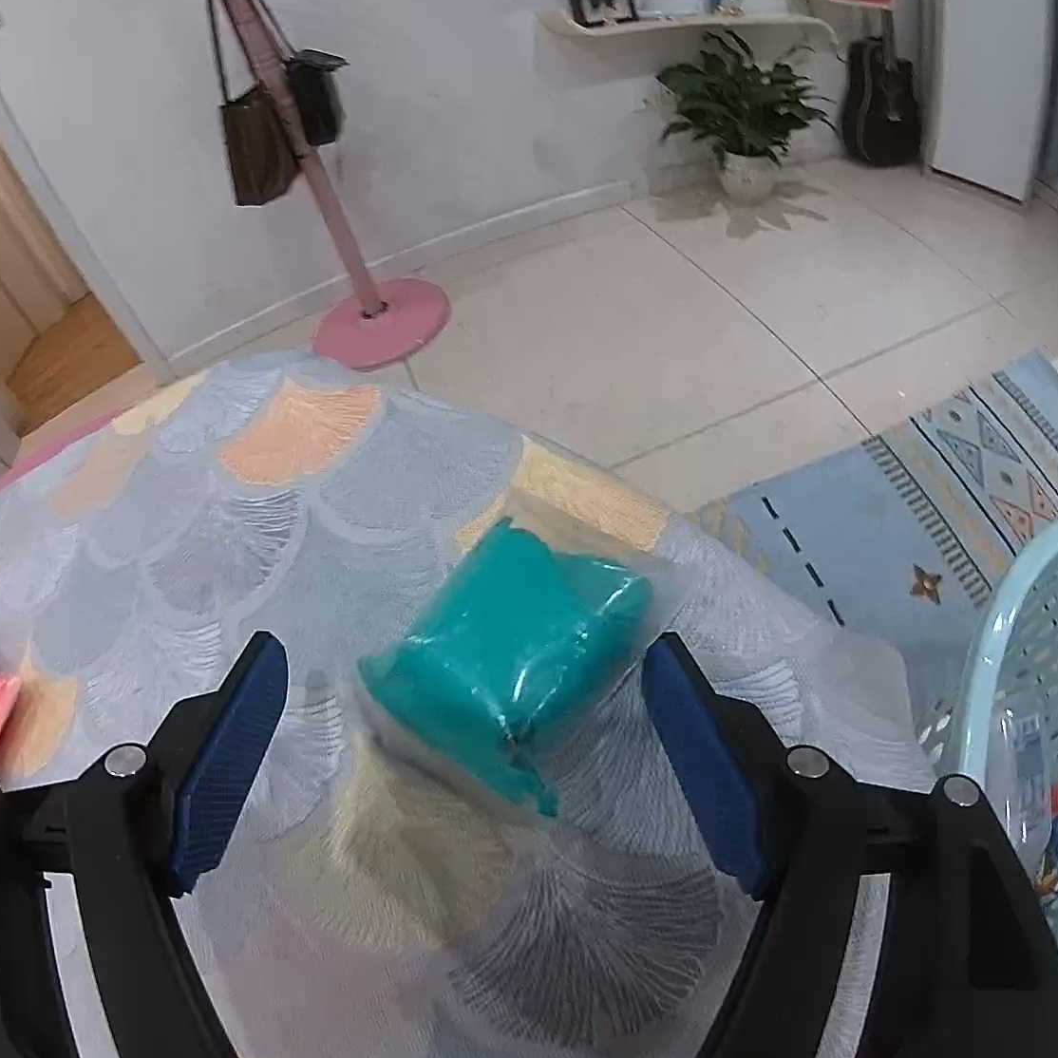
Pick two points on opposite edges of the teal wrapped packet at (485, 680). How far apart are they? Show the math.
Physical size ≈ 4.5 cm
Opposite edges: (447, 758), (550, 548)
Apparent size = sqrt((550 - 447)^2 + (758 - 548)^2) = 234 px
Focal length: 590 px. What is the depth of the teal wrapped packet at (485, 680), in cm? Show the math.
Depth = focal length * physical size / apparent size = 590 * 4.5 / 234 = 11.3 cm
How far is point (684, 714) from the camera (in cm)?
9.1
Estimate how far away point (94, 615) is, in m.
0.16
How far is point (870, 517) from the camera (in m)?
0.45
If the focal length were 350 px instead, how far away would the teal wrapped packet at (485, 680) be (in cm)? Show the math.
Depth = focal length * physical size / apparent size = 350 * 4.5 / 234 = 6.7 cm
